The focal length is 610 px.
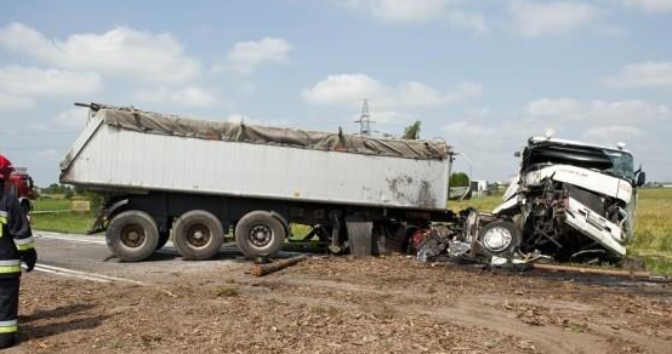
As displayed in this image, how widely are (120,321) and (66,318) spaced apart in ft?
2.69

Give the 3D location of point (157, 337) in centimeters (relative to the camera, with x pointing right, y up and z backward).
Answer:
(-173, -156, -589)

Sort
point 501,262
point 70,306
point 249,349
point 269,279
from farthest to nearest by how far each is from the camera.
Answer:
point 501,262, point 269,279, point 70,306, point 249,349

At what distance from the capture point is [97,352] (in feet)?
18.1

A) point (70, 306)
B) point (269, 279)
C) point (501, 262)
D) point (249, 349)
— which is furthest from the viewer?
point (501, 262)

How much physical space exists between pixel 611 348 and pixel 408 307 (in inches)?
97.2

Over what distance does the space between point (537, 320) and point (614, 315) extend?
123 centimetres

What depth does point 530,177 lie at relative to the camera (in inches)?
503

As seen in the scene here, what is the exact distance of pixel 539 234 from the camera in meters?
12.3

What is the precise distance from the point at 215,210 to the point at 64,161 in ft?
9.78

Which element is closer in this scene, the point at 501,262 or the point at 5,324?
the point at 5,324

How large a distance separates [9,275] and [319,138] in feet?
24.4

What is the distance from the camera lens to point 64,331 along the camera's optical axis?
248 inches

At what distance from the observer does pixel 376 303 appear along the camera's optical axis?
777 centimetres

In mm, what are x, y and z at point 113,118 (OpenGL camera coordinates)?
(-4241, 1120, -11634)

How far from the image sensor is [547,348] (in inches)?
228

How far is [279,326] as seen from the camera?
20.7 ft

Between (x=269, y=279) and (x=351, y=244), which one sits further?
(x=351, y=244)

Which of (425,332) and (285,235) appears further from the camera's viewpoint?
(285,235)

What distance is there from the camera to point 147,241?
39.2 ft

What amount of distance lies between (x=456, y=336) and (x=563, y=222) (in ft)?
22.1

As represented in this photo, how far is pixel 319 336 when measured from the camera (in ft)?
19.6

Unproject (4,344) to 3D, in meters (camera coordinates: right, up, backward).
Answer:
(-3.11, -1.57, -5.69)
